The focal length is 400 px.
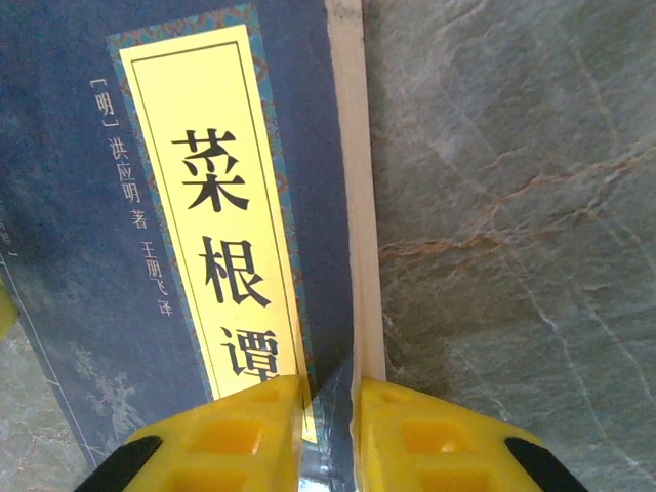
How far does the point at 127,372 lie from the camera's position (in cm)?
12.1

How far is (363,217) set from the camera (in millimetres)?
78

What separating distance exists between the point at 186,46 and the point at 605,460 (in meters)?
0.12

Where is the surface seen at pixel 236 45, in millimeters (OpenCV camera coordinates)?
(-17, -34, 69)

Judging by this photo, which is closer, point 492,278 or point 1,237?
point 492,278

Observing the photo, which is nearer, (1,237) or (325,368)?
(325,368)

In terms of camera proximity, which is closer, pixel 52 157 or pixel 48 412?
pixel 52 157

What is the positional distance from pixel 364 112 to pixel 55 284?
0.350 feet

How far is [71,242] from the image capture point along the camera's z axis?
0.11m

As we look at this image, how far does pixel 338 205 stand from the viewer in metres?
0.07

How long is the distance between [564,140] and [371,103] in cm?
3.2

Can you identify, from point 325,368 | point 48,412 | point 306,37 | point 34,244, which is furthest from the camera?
point 48,412

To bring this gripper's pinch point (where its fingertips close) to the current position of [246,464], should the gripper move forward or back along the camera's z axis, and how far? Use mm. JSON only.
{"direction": "back", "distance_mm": 36}

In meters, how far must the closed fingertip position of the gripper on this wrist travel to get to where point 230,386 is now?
0.03

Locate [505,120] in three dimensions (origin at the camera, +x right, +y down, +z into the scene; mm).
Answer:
(28, -20, 65)

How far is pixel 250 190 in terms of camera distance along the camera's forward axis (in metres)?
0.08

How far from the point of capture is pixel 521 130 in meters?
0.07

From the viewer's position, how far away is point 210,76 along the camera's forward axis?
0.07 meters

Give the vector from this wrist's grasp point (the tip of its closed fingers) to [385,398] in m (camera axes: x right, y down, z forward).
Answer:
(0.010, -0.005, -0.015)

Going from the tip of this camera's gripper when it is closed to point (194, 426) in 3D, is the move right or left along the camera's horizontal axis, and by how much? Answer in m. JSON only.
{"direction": "left", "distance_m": 0.024}

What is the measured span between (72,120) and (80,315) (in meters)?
0.06

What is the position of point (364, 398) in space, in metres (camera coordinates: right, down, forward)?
(0.006, 0.031, 0.080)

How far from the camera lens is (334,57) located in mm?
67

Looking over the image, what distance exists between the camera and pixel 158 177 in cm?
8.6

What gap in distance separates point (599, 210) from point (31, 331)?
16.8 centimetres

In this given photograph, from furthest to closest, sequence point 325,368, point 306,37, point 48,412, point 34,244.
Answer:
point 48,412
point 34,244
point 325,368
point 306,37

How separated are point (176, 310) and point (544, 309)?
8.3 cm
